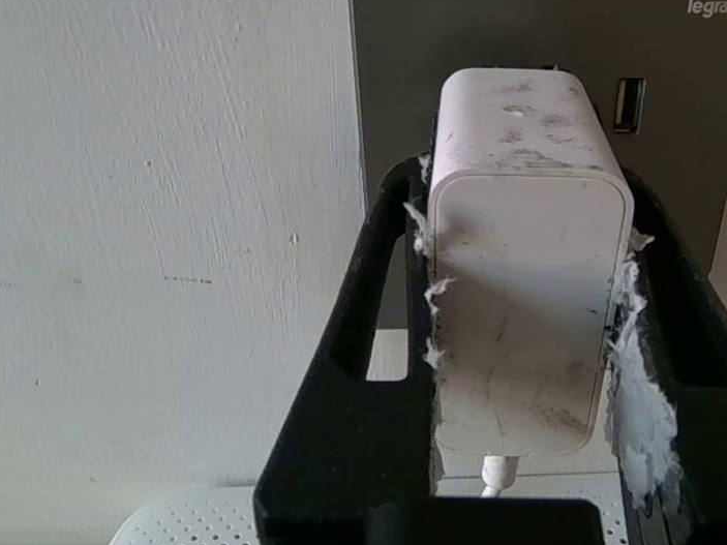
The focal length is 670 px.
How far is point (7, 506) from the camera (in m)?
0.21
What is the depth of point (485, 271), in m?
0.10
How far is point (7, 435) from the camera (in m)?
0.20
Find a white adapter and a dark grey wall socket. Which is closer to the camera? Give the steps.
White adapter: pixel (529, 204), depth: about 9.5 cm
Dark grey wall socket: pixel (648, 33), depth: about 14.1 cm
Depths: 9.5 < 14.1
Closer to the camera: white adapter
